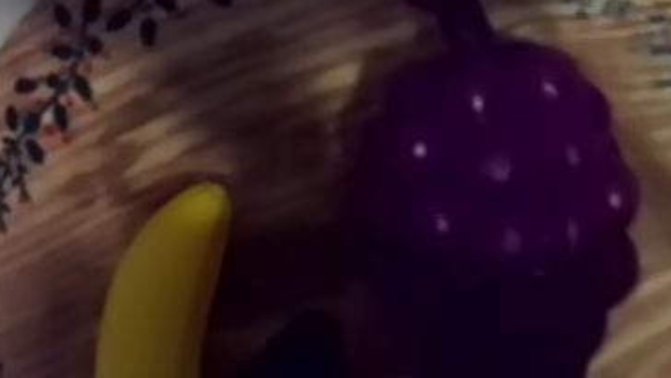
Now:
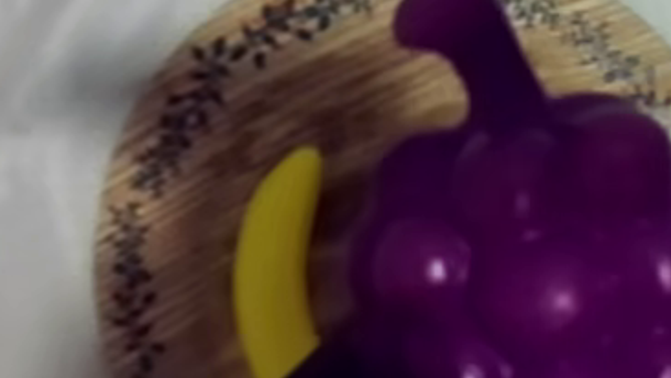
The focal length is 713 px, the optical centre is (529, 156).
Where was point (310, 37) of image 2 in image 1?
[229, 1]
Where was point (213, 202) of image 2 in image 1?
[75, 246]
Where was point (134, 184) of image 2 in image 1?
out of view
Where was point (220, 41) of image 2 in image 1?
out of view
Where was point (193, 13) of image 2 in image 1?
out of view
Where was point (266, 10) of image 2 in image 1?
out of view
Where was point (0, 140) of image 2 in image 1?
out of view
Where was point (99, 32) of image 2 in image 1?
out of view
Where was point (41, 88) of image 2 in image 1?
out of view
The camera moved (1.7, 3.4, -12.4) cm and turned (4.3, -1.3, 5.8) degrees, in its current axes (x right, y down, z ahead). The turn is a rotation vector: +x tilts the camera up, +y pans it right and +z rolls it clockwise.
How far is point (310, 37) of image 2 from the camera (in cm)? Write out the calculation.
Same point in image 1: (229, 1)
Lens distortion: too large to triangulate
Depth by eye ≈ 31.5 cm
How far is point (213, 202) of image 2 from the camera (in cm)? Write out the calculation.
Same point in image 1: (75, 246)
Lens distortion: too large to triangulate
Depth by eye ≈ 31.0 cm
